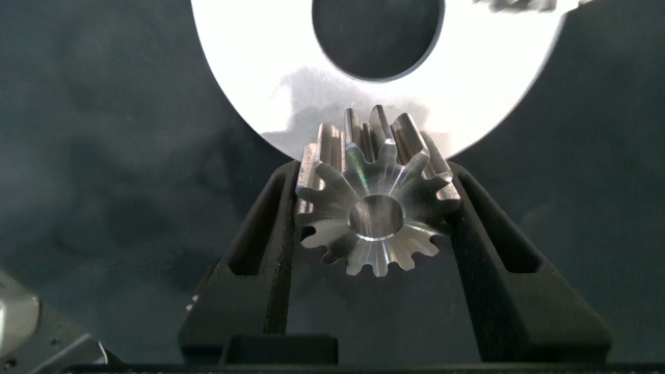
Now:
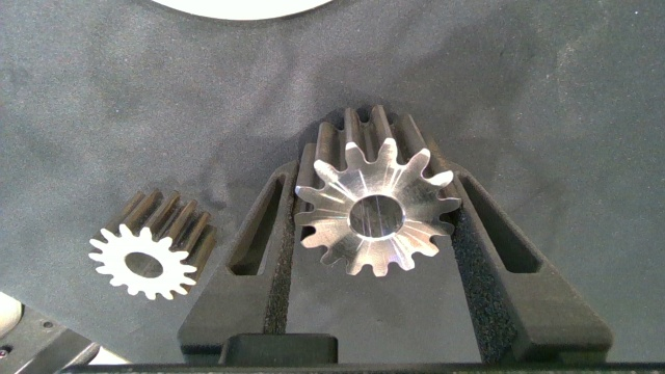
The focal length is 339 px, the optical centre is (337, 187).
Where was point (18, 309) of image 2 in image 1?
[34, 325]
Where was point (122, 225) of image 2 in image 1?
hidden
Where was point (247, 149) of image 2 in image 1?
hidden
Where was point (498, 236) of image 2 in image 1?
on the gripper
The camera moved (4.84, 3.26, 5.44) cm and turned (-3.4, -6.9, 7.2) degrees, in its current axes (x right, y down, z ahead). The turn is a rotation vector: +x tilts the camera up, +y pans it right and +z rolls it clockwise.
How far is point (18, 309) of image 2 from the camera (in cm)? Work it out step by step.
Same point in image 1: (34, 325)
Lens distortion: small
Corrected for the turn = (34, 325) rotated by (3.4, 6.9, -7.2) degrees = (122, 321)
Shift in x = 122 − 18 = 104 px
Pixels from centre = 122 − 337 = -215 px
Depth = (focal length × move right − pixels from centre × move ahead) / shift = (339 × 4.84 − (-215) × 5.44) / 104 = (1640.76 − (-1169.6)) / 104 = 2810.36 / 104 = 27.0 cm
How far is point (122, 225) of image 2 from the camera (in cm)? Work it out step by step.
Same point in image 1: hidden, so can't triangulate
Depth by eye ≈ 12.1 cm
